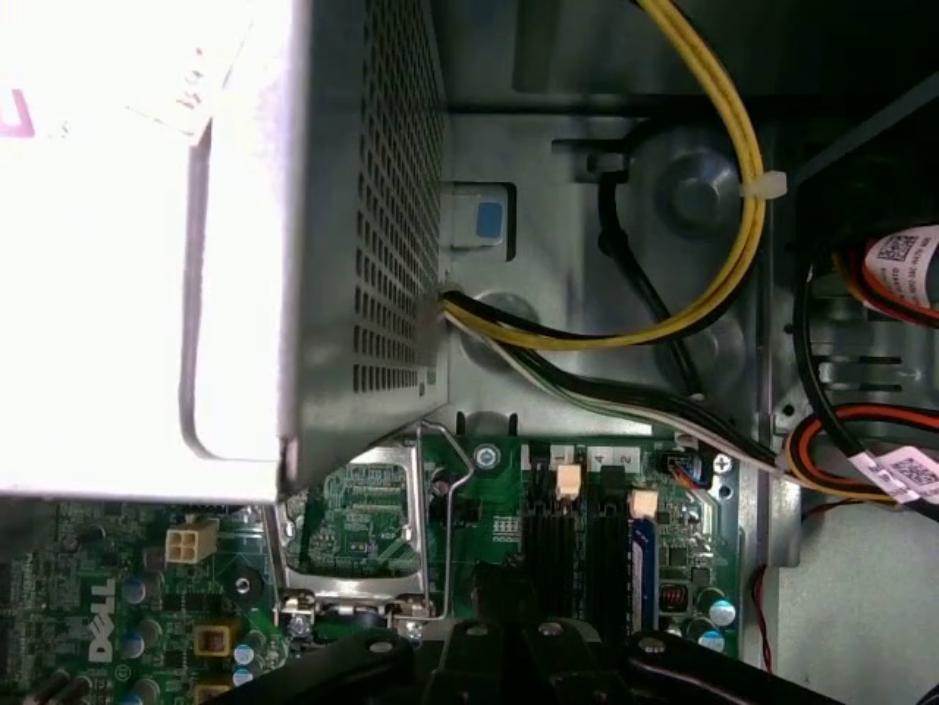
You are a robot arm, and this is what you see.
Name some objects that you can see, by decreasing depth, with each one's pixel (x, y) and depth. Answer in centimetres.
1. black cable: [614, 243]; 19.2 cm
2. green motherboard: [134, 604]; 18.7 cm
3. red and black cable: [756, 582]; 18.6 cm
4. black cable: [618, 392]; 18.0 cm
5. black RAM slot: [547, 538]; 17.7 cm
6. black RAM slot: [608, 586]; 17.3 cm
7. blue RAM stick: [643, 532]; 16.1 cm
8. black cable: [853, 259]; 13.8 cm
9. black cable: [876, 411]; 13.7 cm
10. black cable: [839, 435]; 12.0 cm
11. white cable tie: [773, 184]; 11.3 cm
12. yellow cable: [704, 66]; 10.9 cm

